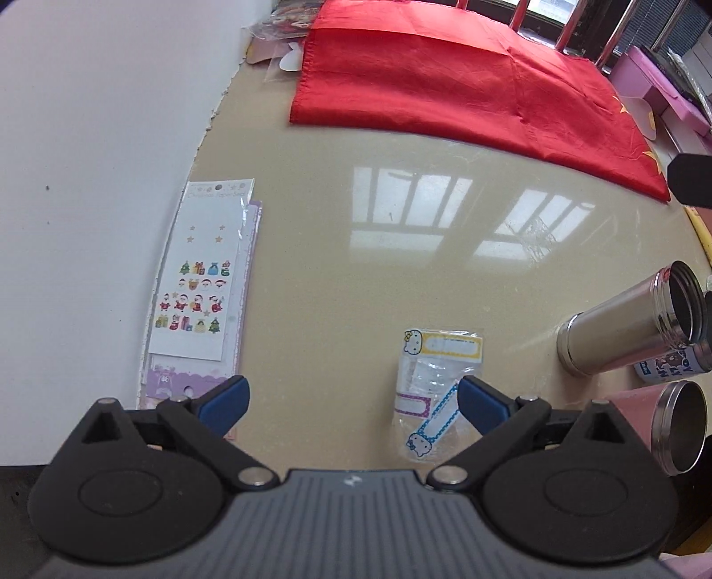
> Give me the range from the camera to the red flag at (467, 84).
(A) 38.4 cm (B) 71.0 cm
A
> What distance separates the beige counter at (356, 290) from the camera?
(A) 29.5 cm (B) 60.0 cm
A
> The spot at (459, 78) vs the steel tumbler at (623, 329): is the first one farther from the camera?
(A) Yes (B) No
A
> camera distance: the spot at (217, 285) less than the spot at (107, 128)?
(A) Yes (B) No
B
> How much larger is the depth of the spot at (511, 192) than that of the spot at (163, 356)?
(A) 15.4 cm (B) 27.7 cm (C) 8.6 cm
C
